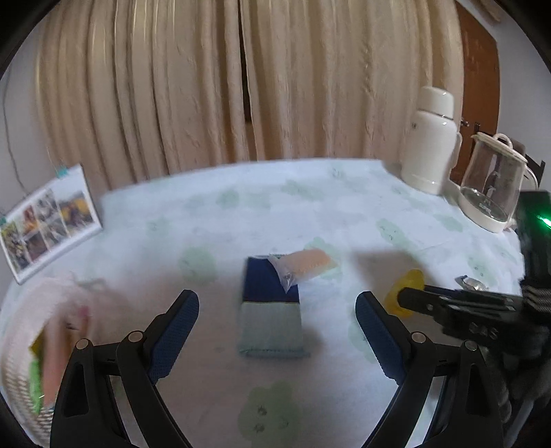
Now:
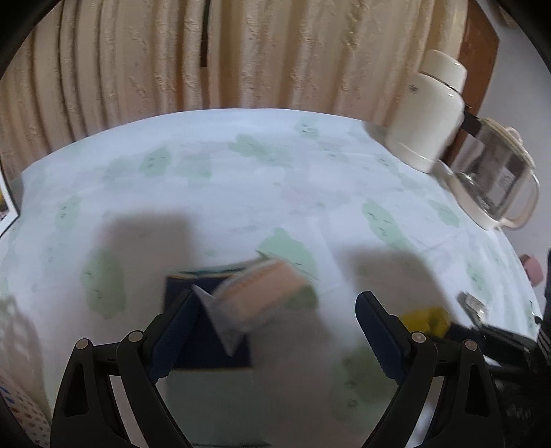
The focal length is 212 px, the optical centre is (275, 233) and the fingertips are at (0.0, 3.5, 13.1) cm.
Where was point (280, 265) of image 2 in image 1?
[318, 251]
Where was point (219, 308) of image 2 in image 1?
[281, 268]
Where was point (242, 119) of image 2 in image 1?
[287, 168]
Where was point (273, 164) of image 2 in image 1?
[312, 198]
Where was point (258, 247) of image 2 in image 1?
[304, 247]
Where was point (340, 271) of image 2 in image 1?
[358, 260]
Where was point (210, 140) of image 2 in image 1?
[266, 184]
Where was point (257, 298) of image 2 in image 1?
[304, 262]
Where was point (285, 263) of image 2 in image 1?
[322, 251]
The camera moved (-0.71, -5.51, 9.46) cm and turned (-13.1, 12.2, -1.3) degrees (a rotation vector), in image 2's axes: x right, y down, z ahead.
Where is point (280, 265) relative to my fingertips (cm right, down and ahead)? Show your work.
Match in image 1: (318, 251)
Lens distortion: small
Without the rotation = (318, 251) rotated by (13.1, -12.2, 1.3) degrees = (272, 203)
Shift in y = 203 - 265 = -62 px
Pixels from centre = 203 - 233 = -30 px
Depth = (focal length * move down - pixels from centre * move ahead) / shift = (212 * (-5.51) - (-30) * 9.46) / (-62) = (-1168.12 - (-283.8)) / (-62) = -884.32 / (-62) = 14.3 cm
Right of the camera = (x - centre x) * depth / focal length = (280 - 275) * 14.3 / 212 = 0.3 cm
Down from the camera = (y - centre y) * depth / focal length = (265 - 233) * 14.3 / 212 = 2.2 cm
Offset = (right, down, depth) - fingertips = (0.3, 2.2, 14.3) - (0.0, 3.5, 13.1) = (0.3, -1.3, 1.2) cm
Would the fingertips close on that exact spot? no
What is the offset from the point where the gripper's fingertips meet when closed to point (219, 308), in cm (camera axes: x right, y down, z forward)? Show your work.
Match in image 1: (281, 268)
Lens distortion: small
Without the rotation = (281, 268) rotated by (13.1, -12.2, 1.3) degrees = (235, 219)
Shift in y = 219 - 308 = -89 px
Pixels from centre = 219 - 233 = -14 px
Depth = (focal length * move down - pixels from centre * move ahead) / shift = (212 * (-5.51) - (-14) * 9.46) / (-89) = (-1168.12 - (-132.44)) / (-89) = -1035.68 / (-89) = 11.6 cm
Right of the camera ≈ -3.4 cm
Down from the camera ≈ 4.4 cm
Offset = (right, down, depth) - fingertips = (-3.4, 4.4, 11.6) - (0.0, 3.5, 13.1) = (-3.4, 0.9, -1.5) cm
Would the fingertips close on that exact spot? maybe
